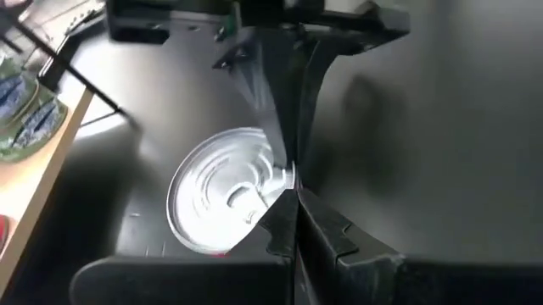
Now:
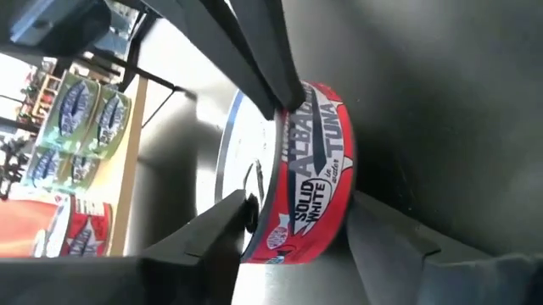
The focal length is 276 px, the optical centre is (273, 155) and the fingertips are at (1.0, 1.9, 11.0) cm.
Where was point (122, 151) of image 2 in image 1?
[40, 161]
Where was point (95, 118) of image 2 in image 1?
[22, 117]
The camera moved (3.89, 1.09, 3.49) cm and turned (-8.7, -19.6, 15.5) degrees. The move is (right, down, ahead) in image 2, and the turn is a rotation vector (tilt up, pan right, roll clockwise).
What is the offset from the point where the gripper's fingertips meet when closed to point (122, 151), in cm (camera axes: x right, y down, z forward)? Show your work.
Same point in image 1: (40, 161)
Lens distortion: small
With the camera's turn undone = (40, 161) rotated by (8.7, 19.6, -15.5) degrees = (172, 161)
Disparity in x = 172 - 122 = 50 px
Pixels from centre = 172 - 273 = -101 px
Depth = (focal length · move right - pixels from centre · move ahead) / disparity = (276 · 3.89 - (-101) · 3.49) / 50 = (1073.64 - (-352.49)) / 50 = 1426.13 / 50 = 28.5 cm
Right of the camera = (x - centre x) · depth / focal length = (122 - 273) · 28.5 / 276 = -15.6 cm
Down from the camera = (y - centre y) · depth / focal length = (151 - 155) · 28.5 / 276 = -0.4 cm
From the fingertips = (right, down, depth) - fingertips = (-15.6, -0.4, 28.5) - (1.0, 1.9, 11.0) = (-16.6, -2.3, 17.5) cm
Would the fingertips close on that exact spot? no
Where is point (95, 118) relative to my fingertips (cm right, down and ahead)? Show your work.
Same point in image 1: (22, 117)
Lens distortion: small
With the camera's turn undone = (22, 117) rotated by (8.7, 19.6, -15.5) degrees = (149, 131)
Disparity in x = 149 - 95 = 54 px
Pixels from centre = 149 - 273 = -124 px
Depth = (focal length · move right - pixels from centre · move ahead) / disparity = (276 · 3.89 - (-124) · 3.49) / 54 = (1073.64 - (-432.76)) / 54 = 1506.4 / 54 = 27.9 cm
Right of the camera ≈ -18.2 cm
Down from the camera ≈ -3.8 cm
From the fingertips = (right, down, depth) - fingertips = (-18.2, -3.8, 27.9) - (1.0, 1.9, 11.0) = (-19.2, -5.7, 16.9) cm
Would the fingertips close on that exact spot? no
